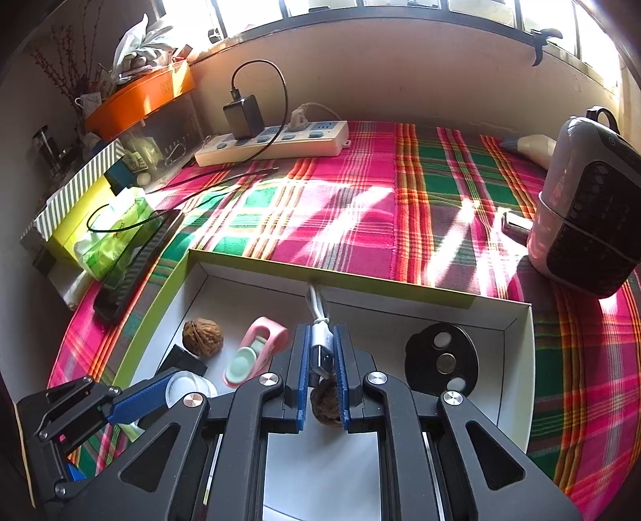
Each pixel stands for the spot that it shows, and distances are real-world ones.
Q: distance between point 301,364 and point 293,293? 8.8 centimetres.
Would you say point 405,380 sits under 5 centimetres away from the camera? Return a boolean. False
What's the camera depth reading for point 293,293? 17.3 centimetres.
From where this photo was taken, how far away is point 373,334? 14.6 centimetres.
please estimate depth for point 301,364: 8.8 centimetres.
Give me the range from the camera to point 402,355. 13.5 centimetres.
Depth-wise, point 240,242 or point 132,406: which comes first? Point 132,406.
